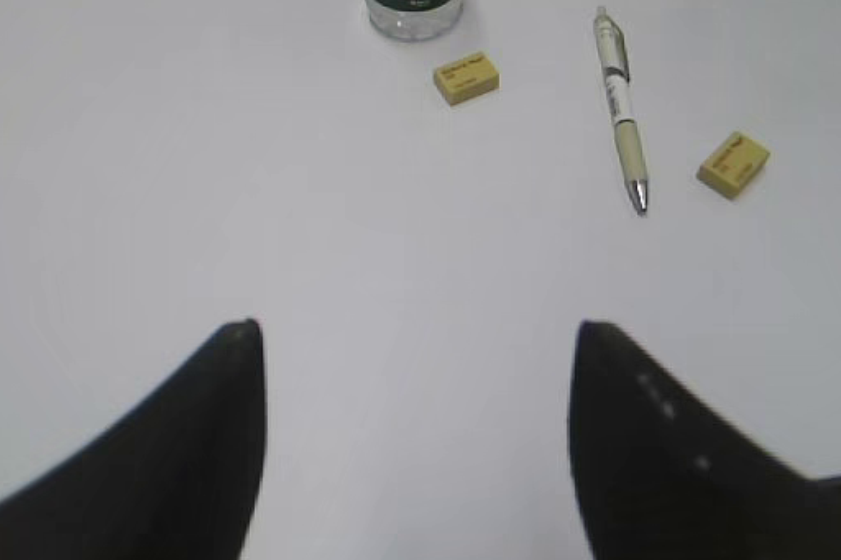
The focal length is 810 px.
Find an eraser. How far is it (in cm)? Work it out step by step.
Location: (735, 163)
Endpoints: (716, 150), (750, 179)
Apparent span = √((750 - 716)² + (179 - 150)²) = 45 px
Actual span ≈ 2.2 cm
Depth = focal length × actual span / apparent span = 810 × 2.2 / 45 = 39.6 cm
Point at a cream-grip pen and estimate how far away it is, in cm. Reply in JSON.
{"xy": [606, 32], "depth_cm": 47.4}
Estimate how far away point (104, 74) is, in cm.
47.4
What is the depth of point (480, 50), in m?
0.48
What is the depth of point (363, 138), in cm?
43.9
